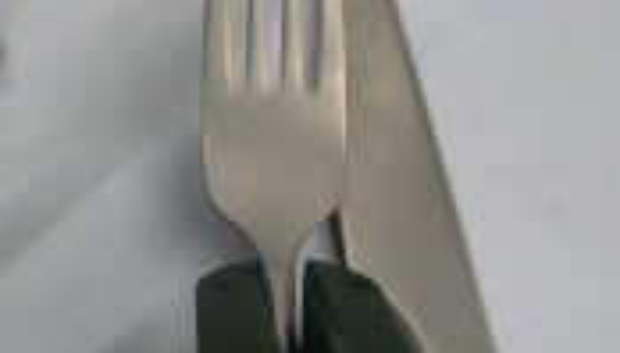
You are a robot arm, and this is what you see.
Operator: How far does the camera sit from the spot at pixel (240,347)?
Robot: 8.3 centimeters
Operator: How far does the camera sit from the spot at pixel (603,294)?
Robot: 14.1 centimeters
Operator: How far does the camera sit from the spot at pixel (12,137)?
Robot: 14.0 centimeters
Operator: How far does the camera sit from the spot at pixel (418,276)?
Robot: 13.2 centimeters
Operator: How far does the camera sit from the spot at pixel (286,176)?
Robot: 11.4 centimeters
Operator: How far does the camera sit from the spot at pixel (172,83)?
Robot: 15.2 centimeters
